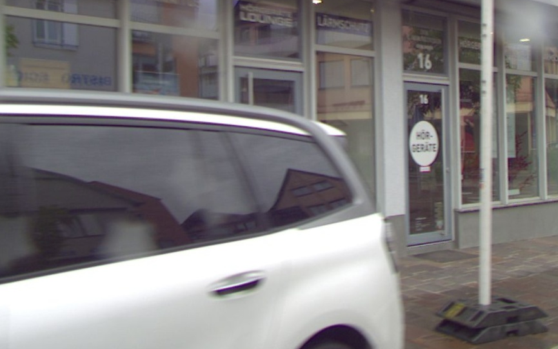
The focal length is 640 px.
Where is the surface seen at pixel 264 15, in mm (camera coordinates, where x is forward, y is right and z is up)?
(7064, -156, 1716)

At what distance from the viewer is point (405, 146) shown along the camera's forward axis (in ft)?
27.9

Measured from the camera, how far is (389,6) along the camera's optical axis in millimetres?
8186

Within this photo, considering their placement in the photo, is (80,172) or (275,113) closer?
(80,172)

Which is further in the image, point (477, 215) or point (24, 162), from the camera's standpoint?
point (477, 215)

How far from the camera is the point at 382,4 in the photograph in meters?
8.13

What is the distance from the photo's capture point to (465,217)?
9.19 metres

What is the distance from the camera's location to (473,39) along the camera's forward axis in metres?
9.41

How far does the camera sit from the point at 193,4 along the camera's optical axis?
21.1 feet

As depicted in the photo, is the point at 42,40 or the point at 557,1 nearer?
the point at 557,1

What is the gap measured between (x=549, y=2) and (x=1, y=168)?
8.68 m

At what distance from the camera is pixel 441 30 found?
892 centimetres

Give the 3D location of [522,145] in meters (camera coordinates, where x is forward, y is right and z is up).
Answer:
(12.24, 4.66, 0.54)

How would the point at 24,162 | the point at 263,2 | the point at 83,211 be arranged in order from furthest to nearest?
the point at 263,2 > the point at 83,211 > the point at 24,162

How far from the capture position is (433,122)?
8.90 meters

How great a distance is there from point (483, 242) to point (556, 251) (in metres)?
0.98

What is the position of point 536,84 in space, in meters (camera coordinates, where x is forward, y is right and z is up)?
(10.68, 4.32, 1.46)

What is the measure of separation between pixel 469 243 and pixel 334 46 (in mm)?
3512

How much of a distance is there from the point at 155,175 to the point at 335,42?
5.71 metres

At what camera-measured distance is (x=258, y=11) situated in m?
7.01

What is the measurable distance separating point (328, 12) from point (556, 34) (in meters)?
5.44

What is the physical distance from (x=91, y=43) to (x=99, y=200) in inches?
284

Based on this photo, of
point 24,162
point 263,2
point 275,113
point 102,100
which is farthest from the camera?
point 263,2
